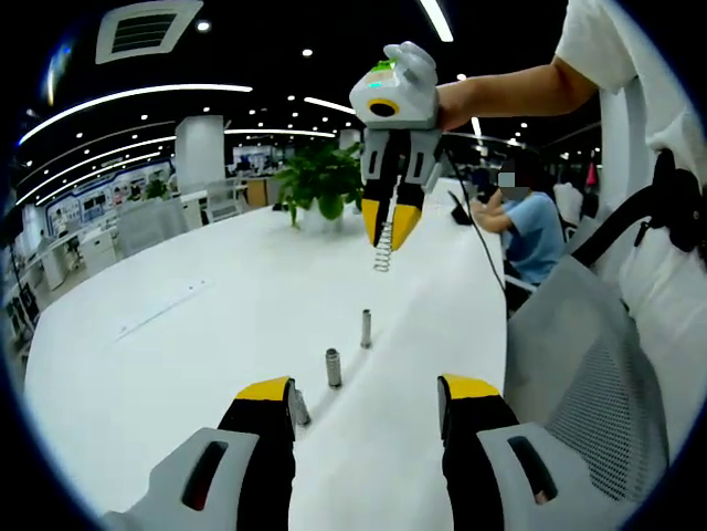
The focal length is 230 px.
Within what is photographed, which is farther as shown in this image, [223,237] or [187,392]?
[223,237]

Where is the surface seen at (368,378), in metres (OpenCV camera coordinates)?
(0.008, 0.132, 0.265)

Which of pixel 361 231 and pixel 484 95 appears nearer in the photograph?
pixel 484 95

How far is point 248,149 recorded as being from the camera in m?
5.115

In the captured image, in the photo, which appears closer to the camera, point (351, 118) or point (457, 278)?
point (457, 278)

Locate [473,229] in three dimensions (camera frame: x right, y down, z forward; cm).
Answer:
(46.1, -17.0, 88.1)

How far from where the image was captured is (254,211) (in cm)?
113.0

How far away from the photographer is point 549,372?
0.680ft

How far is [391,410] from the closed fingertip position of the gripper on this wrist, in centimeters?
14.6

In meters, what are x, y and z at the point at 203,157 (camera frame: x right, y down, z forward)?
(-3.589, -2.564, 3.972)

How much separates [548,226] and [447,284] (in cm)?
76.1

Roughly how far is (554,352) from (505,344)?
9.3 cm

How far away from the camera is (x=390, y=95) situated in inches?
6.03

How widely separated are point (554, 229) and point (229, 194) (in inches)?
127.96

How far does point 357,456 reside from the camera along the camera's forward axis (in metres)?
0.173

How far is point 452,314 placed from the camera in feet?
1.248

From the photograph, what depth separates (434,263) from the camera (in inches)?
22.41

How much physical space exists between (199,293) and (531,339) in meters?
0.624

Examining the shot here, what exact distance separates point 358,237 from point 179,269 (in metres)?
0.558

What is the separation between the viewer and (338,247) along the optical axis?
2.145ft

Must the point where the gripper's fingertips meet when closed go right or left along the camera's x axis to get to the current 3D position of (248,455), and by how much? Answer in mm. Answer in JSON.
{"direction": "left", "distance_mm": 37}

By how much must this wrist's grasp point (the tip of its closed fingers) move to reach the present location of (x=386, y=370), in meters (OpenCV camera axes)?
(0.027, 0.068, 0.162)

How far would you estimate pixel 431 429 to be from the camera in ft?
0.647

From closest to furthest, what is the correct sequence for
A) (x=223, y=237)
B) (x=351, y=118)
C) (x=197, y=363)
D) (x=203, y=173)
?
1. (x=197, y=363)
2. (x=223, y=237)
3. (x=203, y=173)
4. (x=351, y=118)

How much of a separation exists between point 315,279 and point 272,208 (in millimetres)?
876

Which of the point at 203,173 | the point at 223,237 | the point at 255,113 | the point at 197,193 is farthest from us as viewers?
the point at 255,113

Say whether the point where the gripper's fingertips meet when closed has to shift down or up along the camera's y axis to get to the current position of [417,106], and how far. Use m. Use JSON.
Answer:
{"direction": "up", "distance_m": 0.201}
